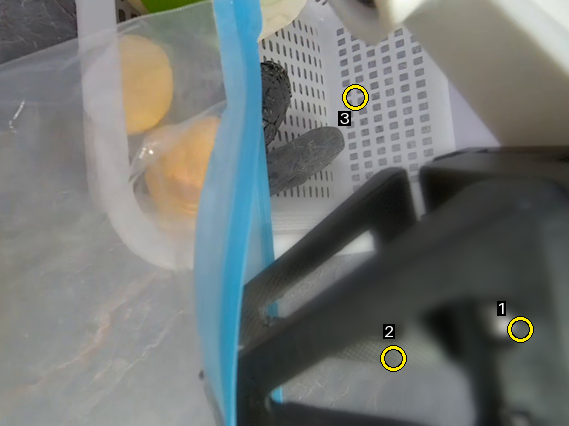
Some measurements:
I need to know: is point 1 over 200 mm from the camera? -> No.
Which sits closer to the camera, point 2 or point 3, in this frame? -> Point 2.
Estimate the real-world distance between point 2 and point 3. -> 343 mm.
